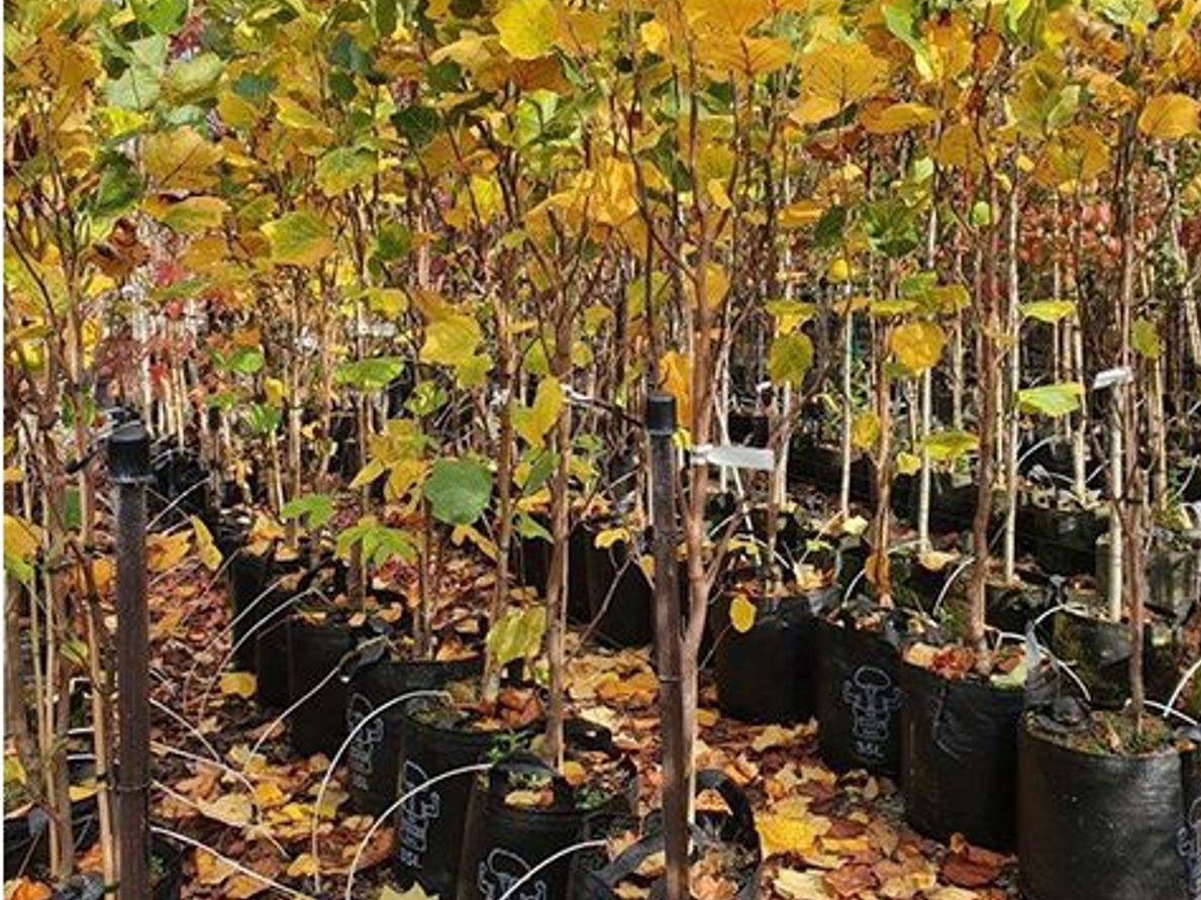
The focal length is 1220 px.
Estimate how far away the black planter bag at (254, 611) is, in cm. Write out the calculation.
Endpoints: (252, 552), (252, 671)
Physical size: about 23.4 cm
Apparent size = 671 - 552 = 119 px
Depth = focal length * physical size / apparent size = 1220 * 23.4 / 119 = 239.9 cm
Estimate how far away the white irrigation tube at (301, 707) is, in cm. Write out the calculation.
Endpoints: (255, 701), (348, 701)
Physical size: about 13.8 cm
Apparent size = 348 - 255 = 93 px
Depth = focal length * physical size / apparent size = 1220 * 13.8 / 93 = 181.0 cm
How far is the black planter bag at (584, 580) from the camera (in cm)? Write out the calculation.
Endpoints: (585, 524), (581, 626)
Physical size: about 22.9 cm
Apparent size = sqrt((585 - 581)^2 + (626 - 524)^2) = 102 px
Depth = focal length * physical size / apparent size = 1220 * 22.9 / 102 = 273.9 cm
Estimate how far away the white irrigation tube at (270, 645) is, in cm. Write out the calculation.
Endpoints: (290, 567), (265, 712)
Physical size: about 25.1 cm
Apparent size = sqrt((290 - 265)^2 + (712 - 567)^2) = 147 px
Depth = focal length * physical size / apparent size = 1220 * 25.1 / 147 = 208.3 cm
